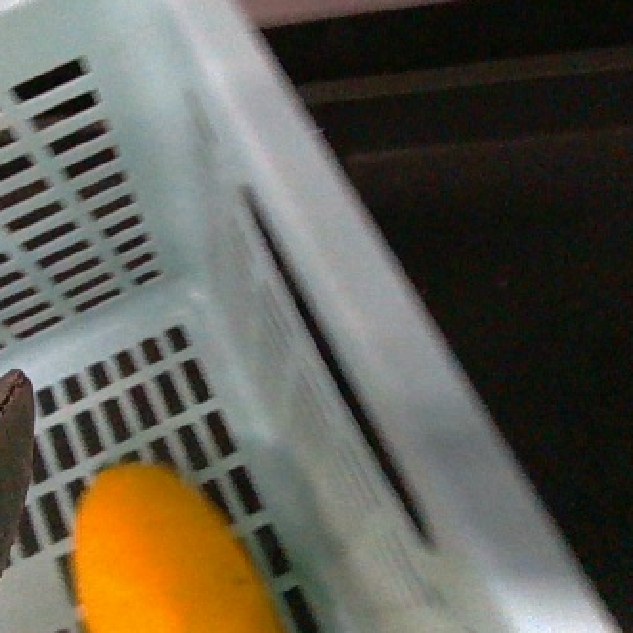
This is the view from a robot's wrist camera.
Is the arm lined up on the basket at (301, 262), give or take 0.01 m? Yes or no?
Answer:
no
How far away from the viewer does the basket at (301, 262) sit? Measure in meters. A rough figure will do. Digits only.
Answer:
0.17
